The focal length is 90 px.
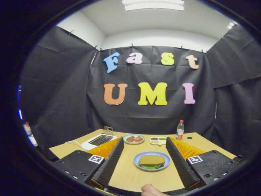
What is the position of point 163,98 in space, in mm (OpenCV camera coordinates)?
(394, 1, 992)

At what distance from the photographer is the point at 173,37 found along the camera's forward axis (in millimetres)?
1101

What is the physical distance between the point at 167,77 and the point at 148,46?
0.65 metres

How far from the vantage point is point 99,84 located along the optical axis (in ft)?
3.78

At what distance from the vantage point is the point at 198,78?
865mm

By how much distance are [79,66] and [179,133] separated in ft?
4.78

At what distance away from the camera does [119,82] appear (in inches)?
44.10

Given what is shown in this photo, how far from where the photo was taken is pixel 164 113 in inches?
37.96

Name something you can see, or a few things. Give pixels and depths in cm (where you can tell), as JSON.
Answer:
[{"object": "round grey dish", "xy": [133, 138], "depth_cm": 69.5}, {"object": "white toaster", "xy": [98, 141]}, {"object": "red cap", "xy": [181, 121], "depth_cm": 60.6}, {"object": "round light-blue plate", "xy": [137, 162]}, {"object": "pale wooden table", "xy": [135, 176]}, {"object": "white compartment tray", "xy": [158, 140], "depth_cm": 64.8}]

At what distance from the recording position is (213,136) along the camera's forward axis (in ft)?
2.09

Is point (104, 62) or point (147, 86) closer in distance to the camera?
point (147, 86)

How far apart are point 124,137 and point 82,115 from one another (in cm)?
68.6

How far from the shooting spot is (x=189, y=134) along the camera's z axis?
70.9cm

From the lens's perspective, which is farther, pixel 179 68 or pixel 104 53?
pixel 104 53

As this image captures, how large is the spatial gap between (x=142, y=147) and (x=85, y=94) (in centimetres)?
103.1

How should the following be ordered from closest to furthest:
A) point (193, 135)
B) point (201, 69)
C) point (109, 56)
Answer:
point (193, 135), point (201, 69), point (109, 56)

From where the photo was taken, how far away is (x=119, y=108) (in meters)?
1.07

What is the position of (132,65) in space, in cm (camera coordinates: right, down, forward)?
(1.4, -50.8, 111.5)
